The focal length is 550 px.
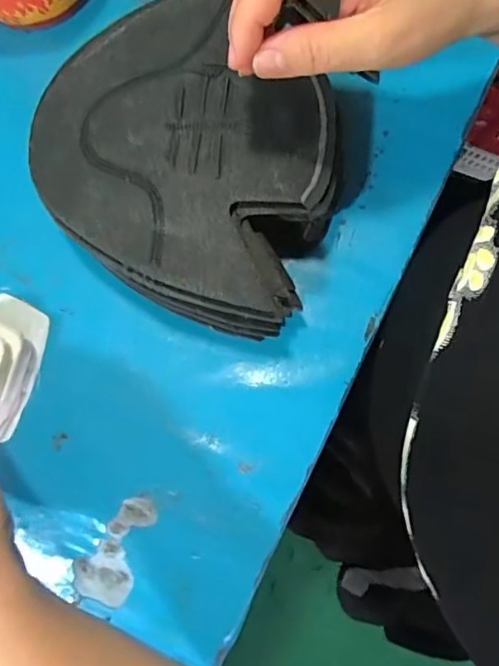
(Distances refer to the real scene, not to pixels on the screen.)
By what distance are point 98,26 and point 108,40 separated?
85 mm

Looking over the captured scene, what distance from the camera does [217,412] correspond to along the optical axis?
0.36m

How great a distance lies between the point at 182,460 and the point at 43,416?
0.09m

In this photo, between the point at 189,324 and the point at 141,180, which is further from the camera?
the point at 189,324

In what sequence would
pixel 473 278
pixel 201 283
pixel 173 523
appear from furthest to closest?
pixel 173 523 → pixel 201 283 → pixel 473 278

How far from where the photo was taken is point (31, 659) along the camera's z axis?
228 mm

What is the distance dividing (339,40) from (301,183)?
89 millimetres

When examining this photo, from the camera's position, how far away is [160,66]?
12.27 inches

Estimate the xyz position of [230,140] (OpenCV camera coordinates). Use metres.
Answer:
(-0.011, -0.111, 0.303)

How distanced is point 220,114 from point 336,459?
0.27 meters

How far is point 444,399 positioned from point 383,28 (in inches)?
6.24

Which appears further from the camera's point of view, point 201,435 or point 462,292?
point 201,435

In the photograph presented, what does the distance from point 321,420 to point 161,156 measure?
19.0 centimetres

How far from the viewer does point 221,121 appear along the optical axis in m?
0.30

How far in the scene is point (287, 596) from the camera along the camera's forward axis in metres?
1.12

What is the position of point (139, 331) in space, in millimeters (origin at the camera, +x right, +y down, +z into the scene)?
(-72, -2, 358)

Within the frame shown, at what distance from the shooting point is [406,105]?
362 millimetres

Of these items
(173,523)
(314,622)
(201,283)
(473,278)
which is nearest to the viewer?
(473,278)

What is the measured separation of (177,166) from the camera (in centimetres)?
30.2

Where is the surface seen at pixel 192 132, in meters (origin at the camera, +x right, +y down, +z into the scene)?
(-0.033, -0.117, 0.304)

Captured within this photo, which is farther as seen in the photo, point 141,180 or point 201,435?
point 201,435

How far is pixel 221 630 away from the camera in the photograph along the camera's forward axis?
1.125 feet

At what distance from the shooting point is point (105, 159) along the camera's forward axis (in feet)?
1.01
